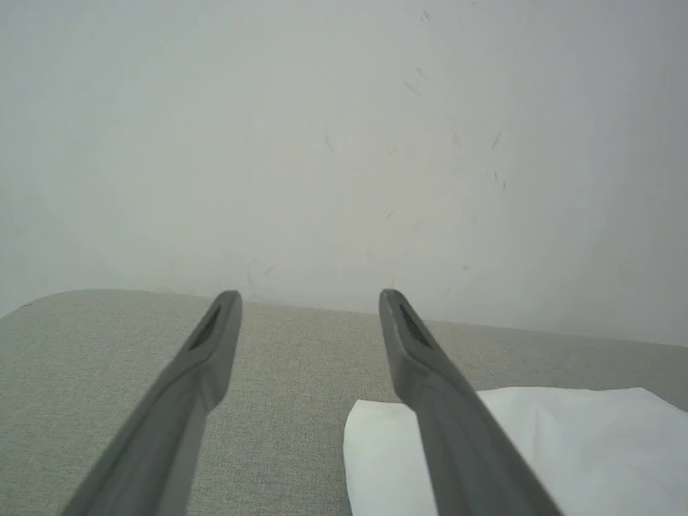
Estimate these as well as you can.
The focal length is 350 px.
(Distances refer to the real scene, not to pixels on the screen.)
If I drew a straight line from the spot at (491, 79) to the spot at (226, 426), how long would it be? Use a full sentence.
A straight line from the spot at (491, 79) to the spot at (226, 426) would be 22.0 inches long.
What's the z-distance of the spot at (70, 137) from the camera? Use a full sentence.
The range from the camera to the spot at (70, 137) is 20.6 inches.
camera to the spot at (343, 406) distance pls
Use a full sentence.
The spot at (343, 406) is at a depth of 12.5 inches.
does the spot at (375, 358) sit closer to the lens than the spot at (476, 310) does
yes
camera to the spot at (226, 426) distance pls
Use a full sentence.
From the lens, the spot at (226, 426) is about 11.1 inches away.
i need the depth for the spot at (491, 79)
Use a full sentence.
From the viewpoint of this photo, the spot at (491, 79) is 20.3 inches away.
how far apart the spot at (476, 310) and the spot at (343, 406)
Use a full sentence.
Between the spot at (476, 310) and the spot at (343, 406), the distance is 17.5 inches.
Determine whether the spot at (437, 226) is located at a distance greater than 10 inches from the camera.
yes
